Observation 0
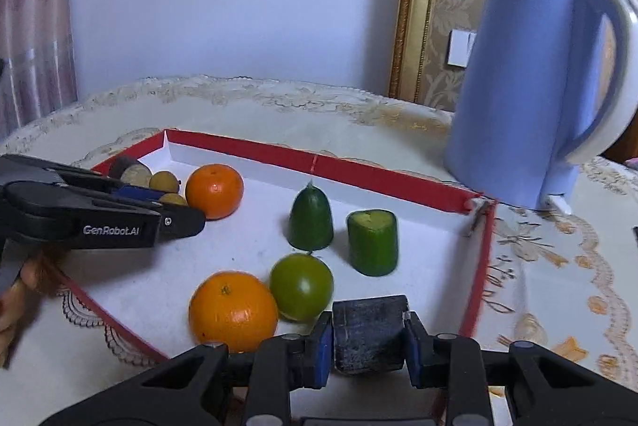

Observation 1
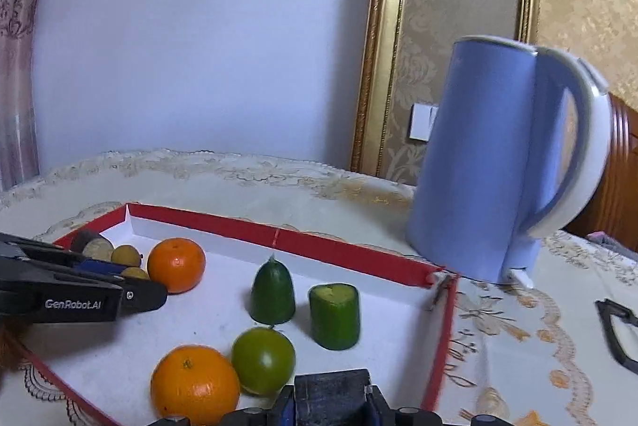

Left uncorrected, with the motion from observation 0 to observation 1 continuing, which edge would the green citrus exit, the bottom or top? Bottom
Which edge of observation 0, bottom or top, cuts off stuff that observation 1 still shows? Top
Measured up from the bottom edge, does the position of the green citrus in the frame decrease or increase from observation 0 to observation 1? Decrease
